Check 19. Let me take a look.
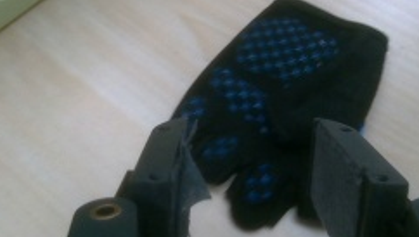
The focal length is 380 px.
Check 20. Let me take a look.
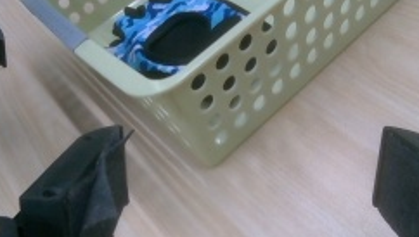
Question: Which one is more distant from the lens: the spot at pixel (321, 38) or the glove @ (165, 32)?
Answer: the glove @ (165, 32)

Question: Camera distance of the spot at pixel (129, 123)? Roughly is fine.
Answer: 0.26 meters

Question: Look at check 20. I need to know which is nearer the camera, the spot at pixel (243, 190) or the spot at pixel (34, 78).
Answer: the spot at pixel (243, 190)

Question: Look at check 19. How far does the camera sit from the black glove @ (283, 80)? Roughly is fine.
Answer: 0.19 meters

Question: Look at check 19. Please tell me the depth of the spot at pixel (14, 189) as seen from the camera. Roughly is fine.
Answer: 0.18 meters

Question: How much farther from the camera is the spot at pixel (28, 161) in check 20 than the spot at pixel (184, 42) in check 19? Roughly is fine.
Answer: 0.05 meters

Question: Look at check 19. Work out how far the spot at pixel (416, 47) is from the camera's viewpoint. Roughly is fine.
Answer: 0.22 meters

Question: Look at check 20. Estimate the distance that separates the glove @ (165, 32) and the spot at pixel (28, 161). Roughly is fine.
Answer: 0.13 meters

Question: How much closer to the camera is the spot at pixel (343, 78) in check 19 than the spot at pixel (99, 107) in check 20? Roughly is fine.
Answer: 0.09 meters

